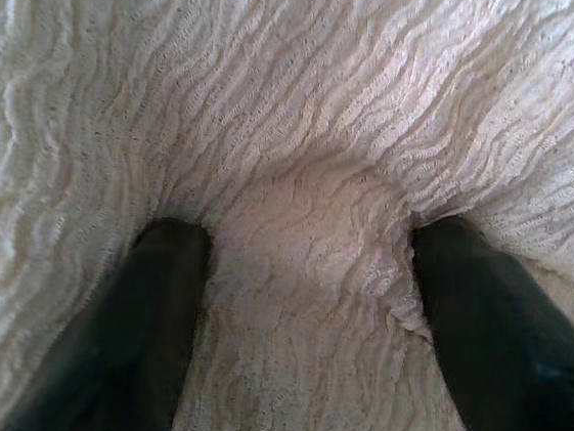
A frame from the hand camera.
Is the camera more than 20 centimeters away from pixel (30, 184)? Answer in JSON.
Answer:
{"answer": false}
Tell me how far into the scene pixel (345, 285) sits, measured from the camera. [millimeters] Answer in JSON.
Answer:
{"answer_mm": 88}
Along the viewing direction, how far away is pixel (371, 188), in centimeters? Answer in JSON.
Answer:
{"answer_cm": 8.7}
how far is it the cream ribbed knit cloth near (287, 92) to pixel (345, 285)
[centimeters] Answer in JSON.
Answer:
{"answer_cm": 4.1}
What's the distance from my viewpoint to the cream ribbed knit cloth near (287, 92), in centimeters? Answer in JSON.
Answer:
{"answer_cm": 7.9}
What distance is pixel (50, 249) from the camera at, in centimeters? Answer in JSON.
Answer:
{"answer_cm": 6.8}
